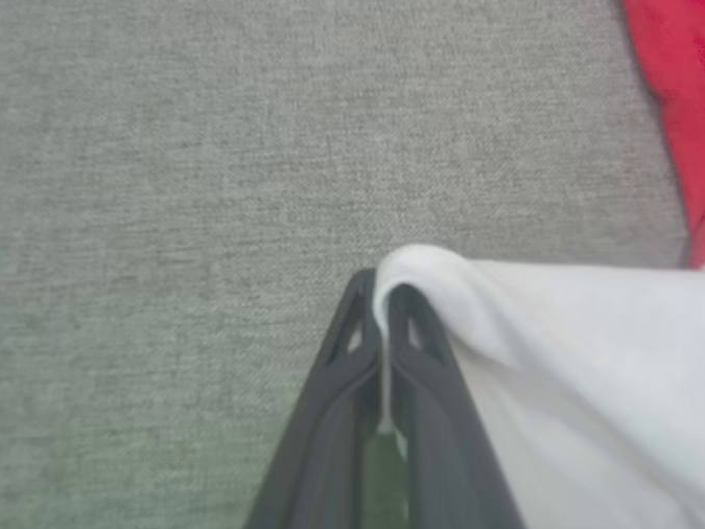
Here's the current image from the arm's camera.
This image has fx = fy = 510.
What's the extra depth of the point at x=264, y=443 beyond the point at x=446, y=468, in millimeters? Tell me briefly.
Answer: by 33 millimeters
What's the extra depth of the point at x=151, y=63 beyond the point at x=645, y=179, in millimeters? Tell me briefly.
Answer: by 22 millimeters
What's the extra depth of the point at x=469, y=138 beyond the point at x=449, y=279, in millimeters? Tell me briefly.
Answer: by 27 millimeters
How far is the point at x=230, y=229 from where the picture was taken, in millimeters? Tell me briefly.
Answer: Close to 114 millimeters.
